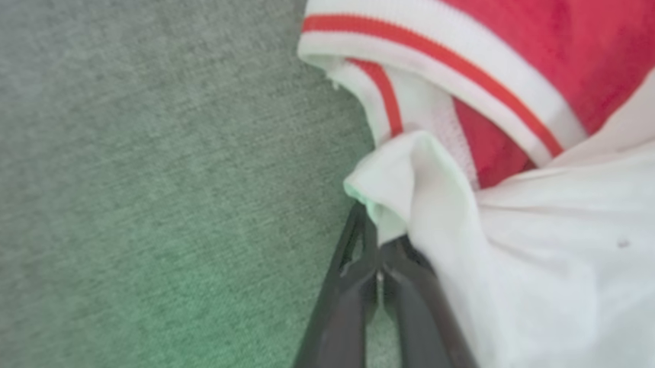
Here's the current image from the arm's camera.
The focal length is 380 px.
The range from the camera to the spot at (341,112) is 0.090 m.
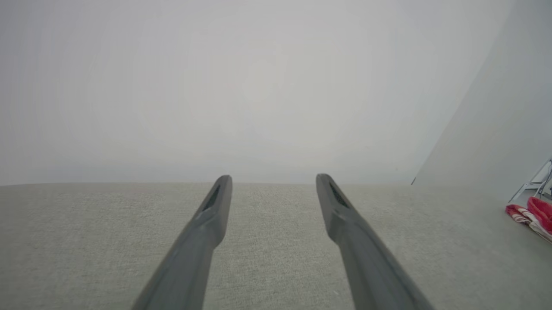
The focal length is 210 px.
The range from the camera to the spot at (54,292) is 0.163 m.
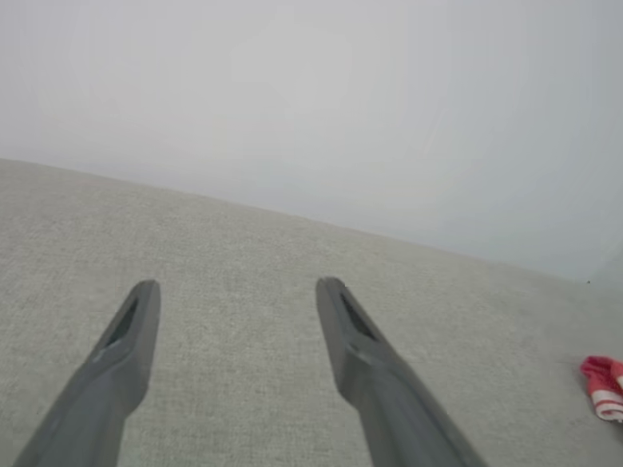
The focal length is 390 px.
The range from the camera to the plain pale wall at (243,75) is 0.424 m.
